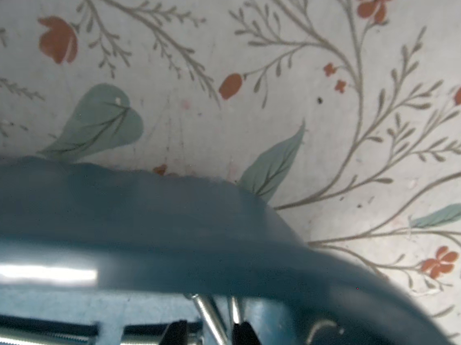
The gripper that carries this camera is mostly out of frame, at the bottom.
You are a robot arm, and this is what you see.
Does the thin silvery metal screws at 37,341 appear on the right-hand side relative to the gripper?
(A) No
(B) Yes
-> A
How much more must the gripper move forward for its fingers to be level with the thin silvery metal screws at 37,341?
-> 7 mm.
